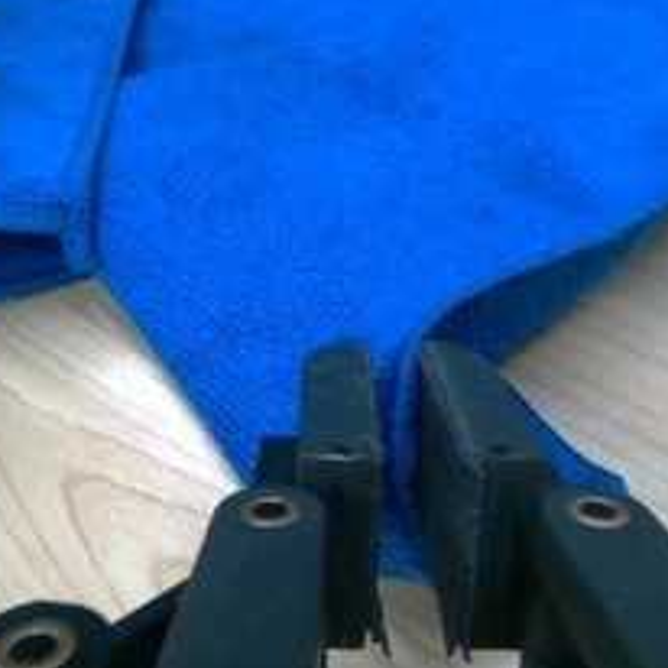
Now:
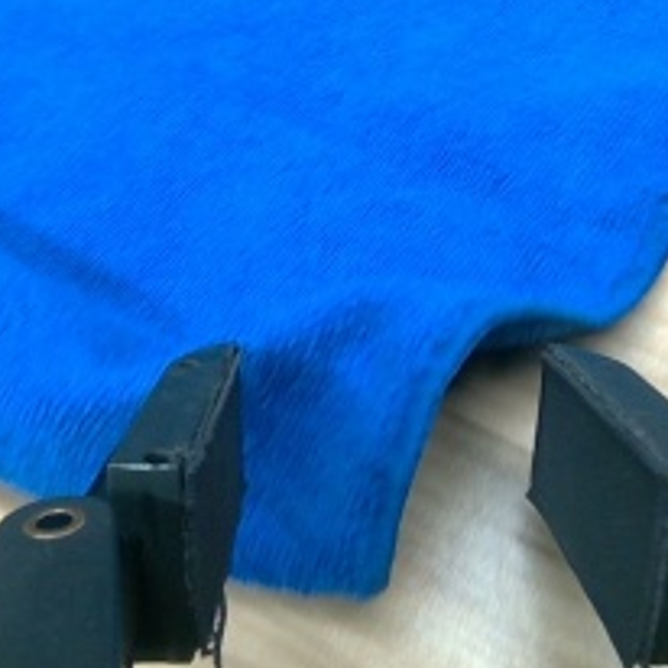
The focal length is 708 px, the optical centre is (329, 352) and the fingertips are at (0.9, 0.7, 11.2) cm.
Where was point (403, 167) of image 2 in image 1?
[492, 177]
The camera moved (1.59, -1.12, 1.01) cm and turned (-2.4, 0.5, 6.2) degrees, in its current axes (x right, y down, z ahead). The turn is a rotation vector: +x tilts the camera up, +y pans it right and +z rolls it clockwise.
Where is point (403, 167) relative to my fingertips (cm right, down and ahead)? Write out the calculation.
In image 1: (492, 177)
Lens distortion: small
Without the rotation = (492, 177) rotated by (2.4, -0.5, -6.2) degrees = (466, 129)
Shift in x = 466 - 403 = 63 px
Pixels from centre = 466 - 329 = 137 px
Depth = (focal length · move right - pixels from centre · move ahead) / shift = (708 · 1.59 - 137 · 1.01) / 63 = (1125.72 - 138.37) / 63 = 987.35 / 63 = 15.7 cm
Right of the camera = (x - centre x) · depth / focal length = (403 - 329) · 15.7 / 708 = 1.6 cm
Down from the camera = (y - centre y) · depth / focal length = (167 - 352) · 15.7 / 708 = -4.1 cm
Offset = (right, down, depth) - fingertips = (1.6, -4.1, 15.7) - (0.9, 0.7, 11.2) = (0.7, -4.8, 4.5) cm
Would the fingertips close on that exact spot? no
